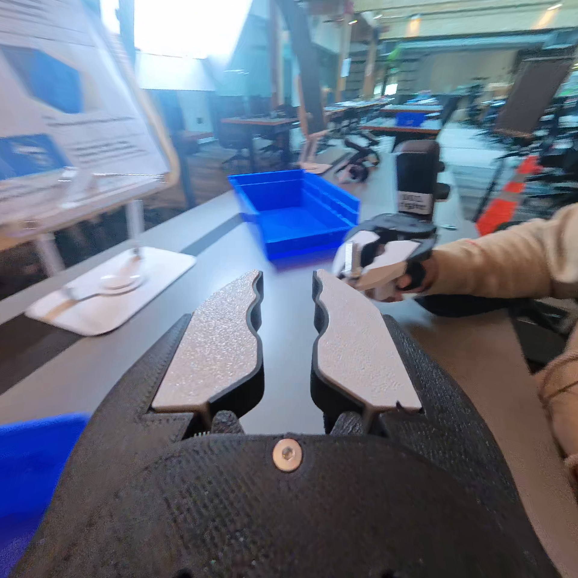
Input: From the camera's point of view, which is nearer: the big paper sign near (62, 103) or the tan sleeve near (500, 259)? Reply in plain English.
Output: Checking the big paper sign near (62, 103) against the tan sleeve near (500, 259), the one with less depth is the big paper sign.
Input: What's the 3D distance the big paper sign near (62, 103) to the point at (38, 424) (centimetres)? A rough figure will do. Reply in plain English.
Output: The segment joining the big paper sign near (62, 103) and the point at (38, 424) has a length of 36cm.
Input: How far does the blue bin near (294, 212) lie from the point of view of this shot (centimetres)? A rough figure will do. Reply in plain English.
Output: The depth at the blue bin near (294, 212) is 70cm.
Input: What distance separates the point at (318, 146) from the camera (centimetres)? A rough figure will do. Reply in plain English.
Output: The camera sees the point at (318, 146) at a depth of 493cm.
